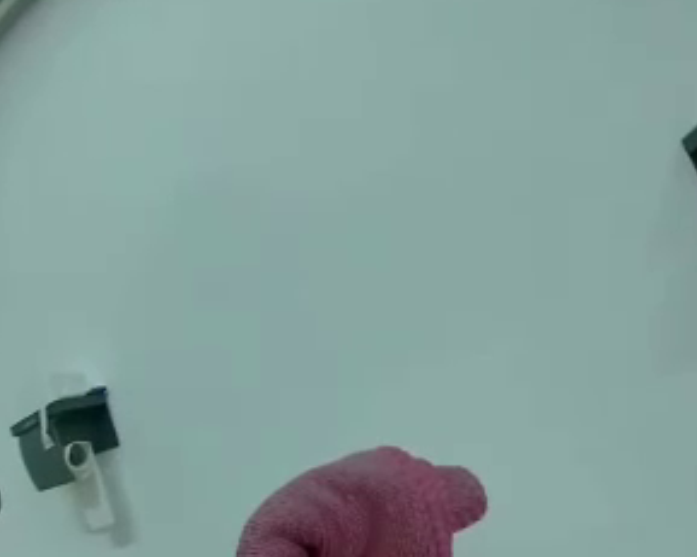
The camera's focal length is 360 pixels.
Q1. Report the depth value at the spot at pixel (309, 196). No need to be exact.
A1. Approximately 0.51m.

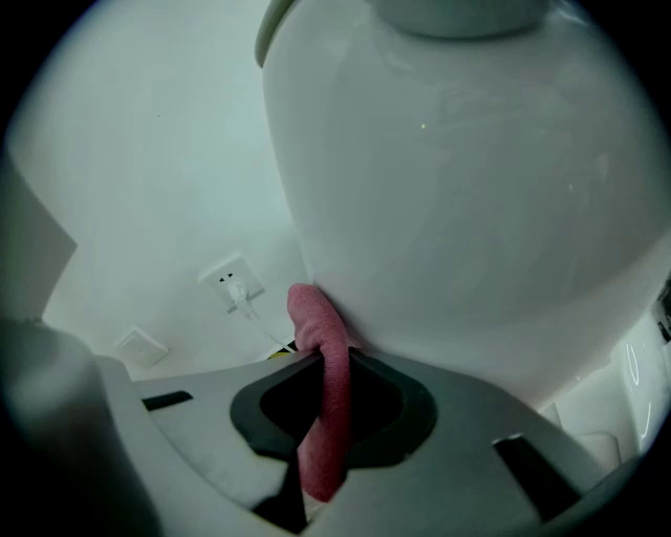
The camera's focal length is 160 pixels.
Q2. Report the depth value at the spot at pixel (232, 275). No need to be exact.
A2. Approximately 0.24m.

